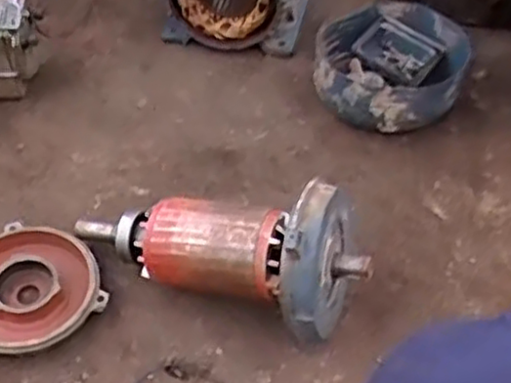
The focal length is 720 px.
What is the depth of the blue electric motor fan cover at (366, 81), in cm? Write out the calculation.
Edge pixels: (313, 66), (470, 65)
Actual span ≈ 24.0 cm
Apparent span = √((470 - 313)² + (66 - 65)²) = 157 px
Depth = focal length × actual span / apparent span = 720 × 24.0 / 157 = 110.1 cm
